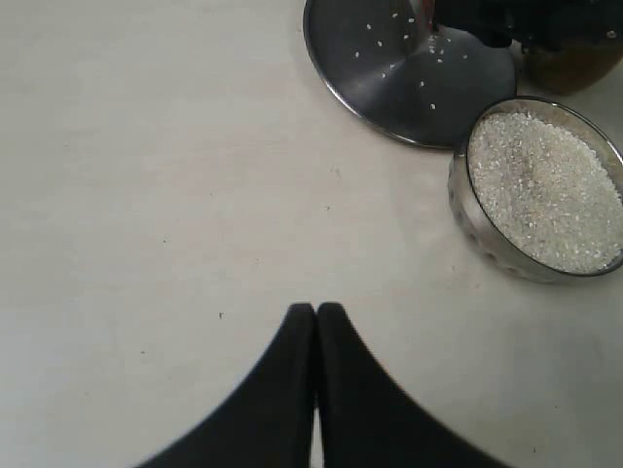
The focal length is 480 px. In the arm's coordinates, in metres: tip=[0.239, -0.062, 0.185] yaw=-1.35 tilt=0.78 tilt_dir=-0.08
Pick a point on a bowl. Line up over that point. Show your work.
Bowl: at (467, 214)
Spot straight below the gripper: (221, 376)
Gap right in the image ~ 0.153 m
Gap up in the image ~ 0.104 m
Image right, in the arm's axes = (cos(yaw), sin(yaw)) = (cos(-1.35), sin(-1.35)) = (0.219, -0.976)
Image up, in the arm's axes = (-sin(yaw), cos(yaw)) = (0.976, 0.219)
Move = gap right * image right + gap up * image up = 0.153 * (0.219, -0.976) + 0.104 * (0.976, 0.219) = (0.135, -0.127) m
New position = tip + move = (0.239, -0.062) + (0.135, -0.127) = (0.374, -0.189) m
Length of the move = sqrt(0.135**2 + (-0.127)**2) = 0.185 m
Lined up before the move (within 0.02 m)? 0.185 >= 0.02, so no
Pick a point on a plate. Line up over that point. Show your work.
Plate: at (409, 78)
Spot straight below the gripper: (221, 376)
Gap right in the image ~ 0.147 m
Gap up in the image ~ 0.252 m
Image right, in the arm's axes = (cos(yaw), sin(yaw)) = (cos(-1.35), sin(-1.35)) = (0.219, -0.976)
Image up, in the arm's axes = (-sin(yaw), cos(yaw)) = (0.976, 0.219)
Move = gap right * image right + gap up * image up = 0.147 * (0.219, -0.976) + 0.252 * (0.976, 0.219) = (0.278, -0.088) m
New position = tip + move = (0.239, -0.062) + (0.278, -0.088) = (0.517, -0.150) m
Length of the move = sqrt(0.278**2 + (-0.088)**2) = 0.292 m
Lined up before the move (within 0.02 m)? 0.292 >= 0.02, so no
